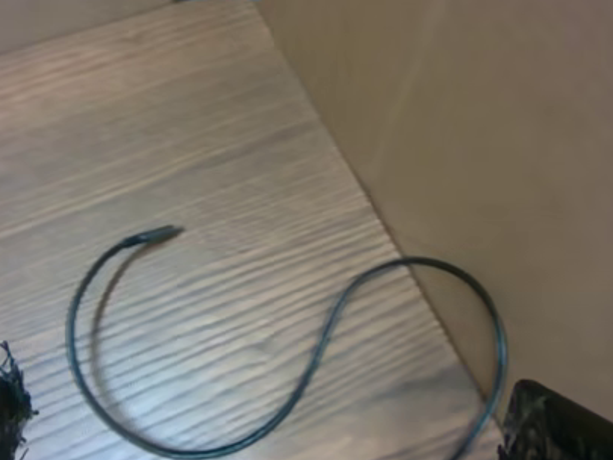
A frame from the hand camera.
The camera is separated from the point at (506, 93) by 0.209 m.
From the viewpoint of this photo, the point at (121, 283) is 0.333 m away.
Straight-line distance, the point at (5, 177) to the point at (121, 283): 0.128 m.
